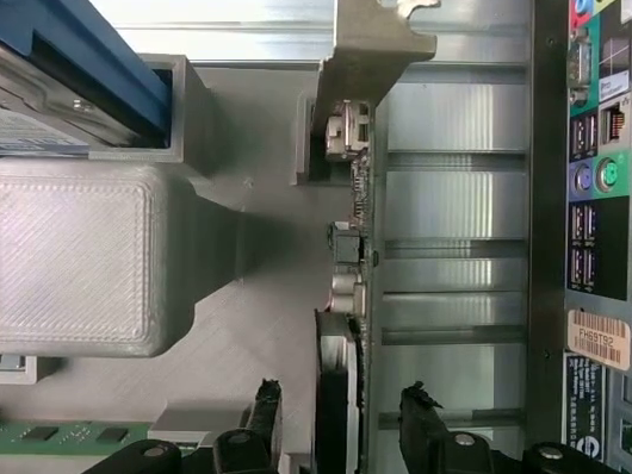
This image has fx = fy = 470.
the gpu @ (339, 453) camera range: 13.2 cm
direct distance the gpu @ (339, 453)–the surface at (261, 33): 17.5 cm
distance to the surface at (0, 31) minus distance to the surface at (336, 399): -4.9 cm
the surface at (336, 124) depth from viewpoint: 14.6 cm
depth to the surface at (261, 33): 21.2 cm
